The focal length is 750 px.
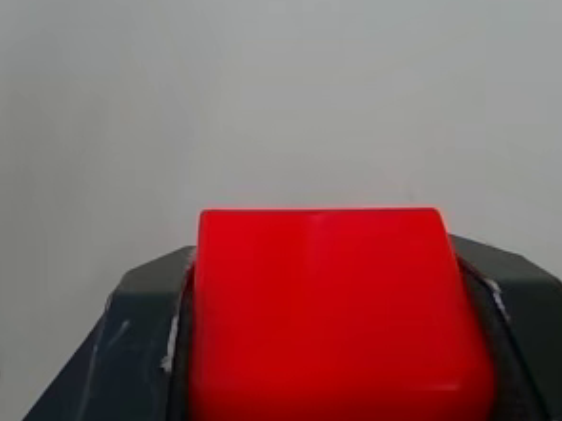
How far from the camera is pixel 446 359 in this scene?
7.1 cm

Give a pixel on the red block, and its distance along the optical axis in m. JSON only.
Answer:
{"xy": [330, 368], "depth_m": 0.070}

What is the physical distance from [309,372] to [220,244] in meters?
0.02

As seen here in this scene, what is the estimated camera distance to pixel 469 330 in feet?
0.24

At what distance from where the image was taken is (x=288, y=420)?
2.76 inches

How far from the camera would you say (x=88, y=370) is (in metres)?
0.07

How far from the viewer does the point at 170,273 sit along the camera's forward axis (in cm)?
8.1

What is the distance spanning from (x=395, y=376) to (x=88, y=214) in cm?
7.1

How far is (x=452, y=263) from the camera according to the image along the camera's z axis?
0.267ft

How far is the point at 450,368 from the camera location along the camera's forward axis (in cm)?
7.1

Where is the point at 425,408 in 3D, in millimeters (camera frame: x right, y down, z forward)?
(13, 18, 70)

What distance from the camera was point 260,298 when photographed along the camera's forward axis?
7.7 cm

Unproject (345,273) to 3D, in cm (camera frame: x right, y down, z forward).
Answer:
(0.7, 0.7, 8.0)
